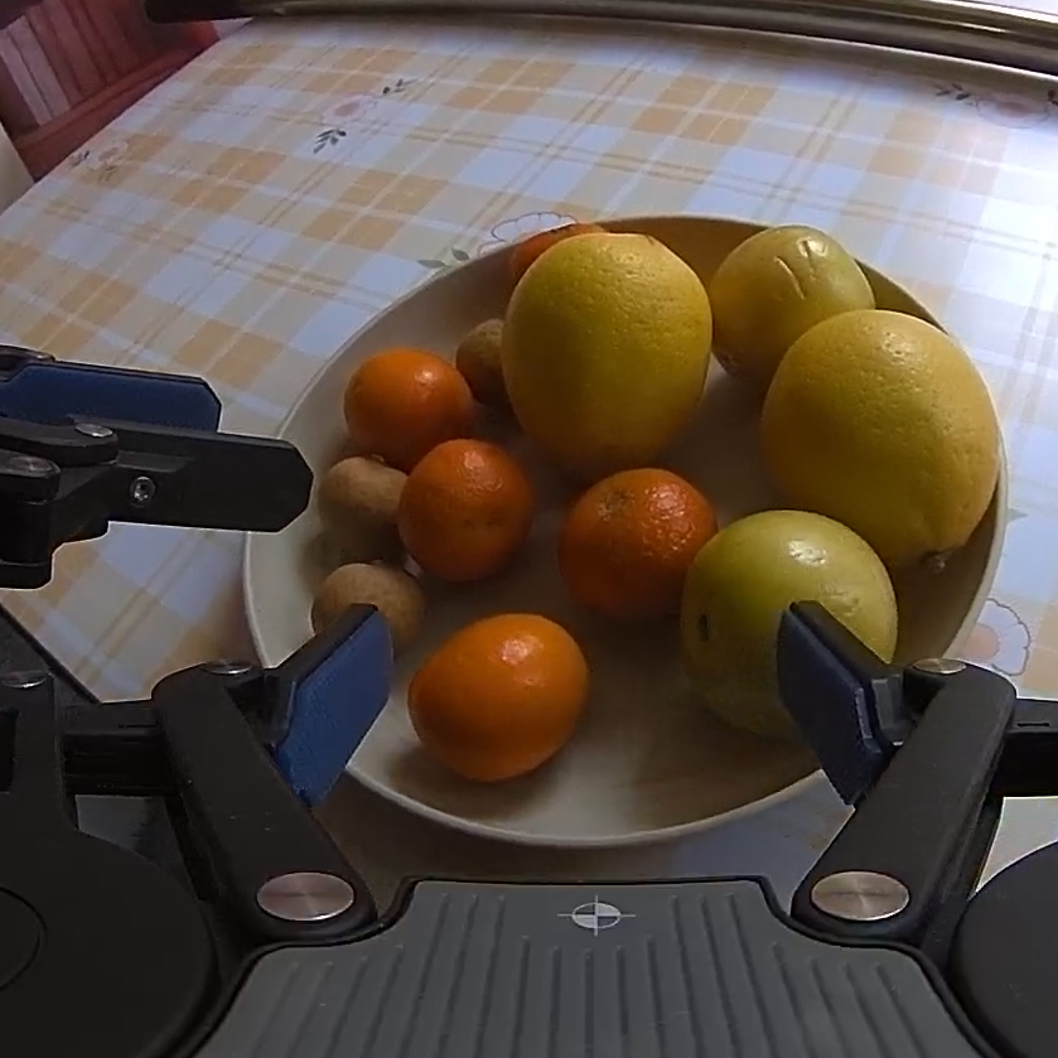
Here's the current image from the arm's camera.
**If a scanner read the photo column by column starting from the right, which would it reach first: the yellow-green fruit at x=877, y=414 or the orange at x=498, y=699?**
The yellow-green fruit.

**Which side of the photo, bottom or top, should a crop start from so that the yellow-green fruit at x=877, y=414 disappears before the orange at x=498, y=699?**
Top.

**If pixels are streamed from the bottom row upward, does the orange at x=498, y=699 arrive before the yellow-green fruit at x=877, y=414?**
Yes.

